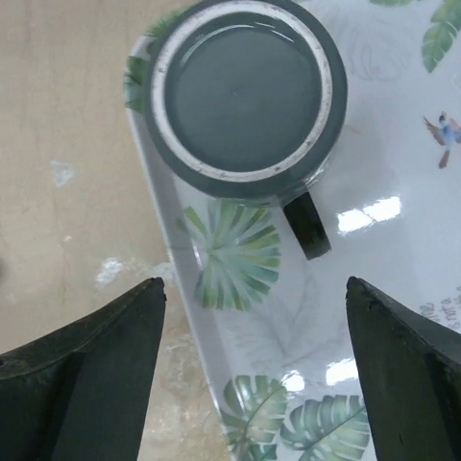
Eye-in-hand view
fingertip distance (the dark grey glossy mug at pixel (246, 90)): 85 mm
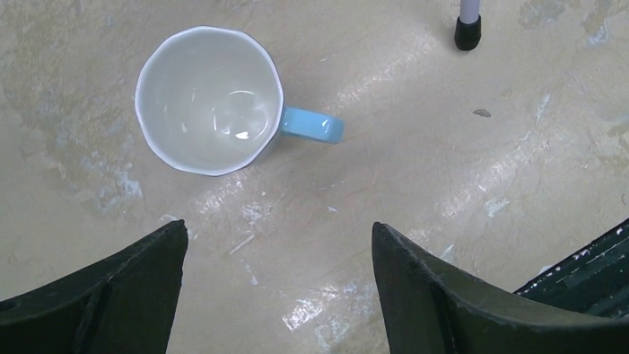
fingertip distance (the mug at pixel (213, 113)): 190 mm
